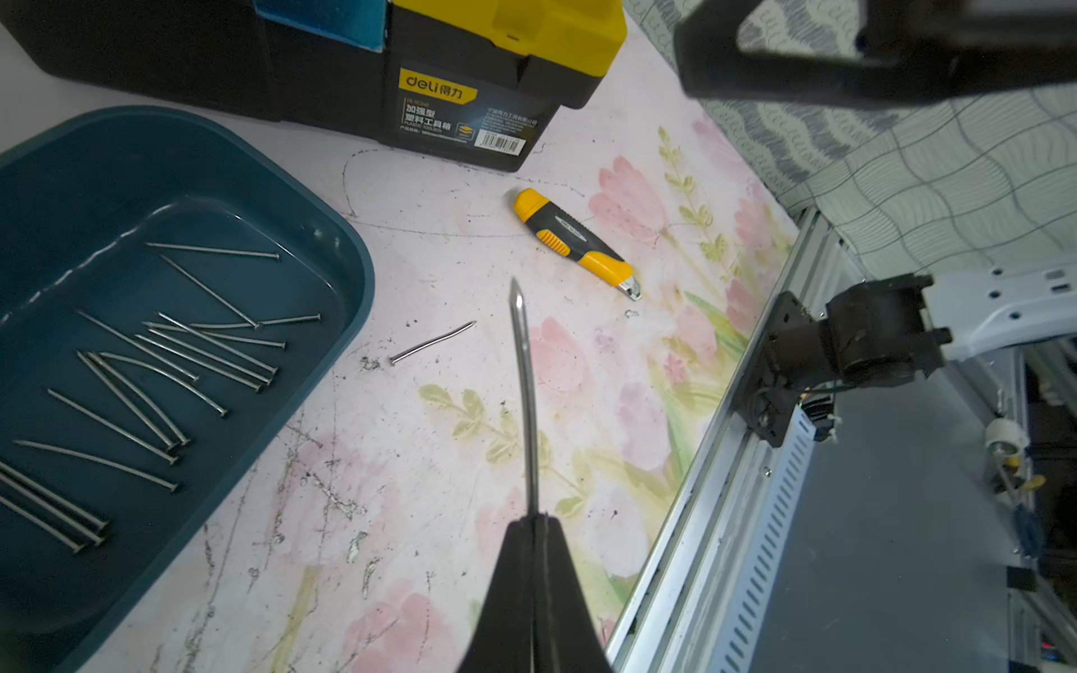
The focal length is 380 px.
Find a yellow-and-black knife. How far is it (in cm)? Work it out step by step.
Location: (566, 236)
Endpoints: (516, 199), (640, 291)
Span in pixels = √((640 - 516)² + (291 - 199)²) = 154 px
Physical span ≈ 15.5 cm
Depth = focal length × physical span / span in pixels = 380 × 15.5 / 154 = 38.2 cm
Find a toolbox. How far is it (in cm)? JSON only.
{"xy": [446, 78], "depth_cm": 26.4}
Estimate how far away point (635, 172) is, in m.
0.455
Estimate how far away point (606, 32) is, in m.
0.235
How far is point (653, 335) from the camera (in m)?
0.396
